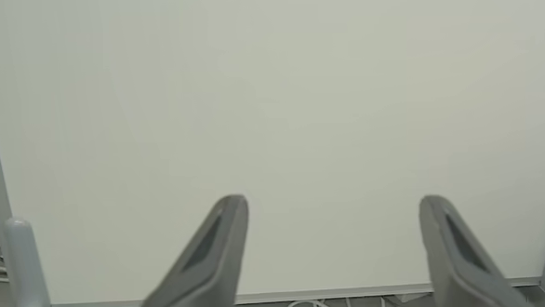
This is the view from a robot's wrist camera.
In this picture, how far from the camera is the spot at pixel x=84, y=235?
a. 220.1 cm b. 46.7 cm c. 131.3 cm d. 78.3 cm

d

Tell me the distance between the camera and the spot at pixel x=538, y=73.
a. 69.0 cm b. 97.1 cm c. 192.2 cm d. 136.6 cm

a

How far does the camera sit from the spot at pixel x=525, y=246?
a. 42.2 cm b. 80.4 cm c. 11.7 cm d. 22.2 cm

b

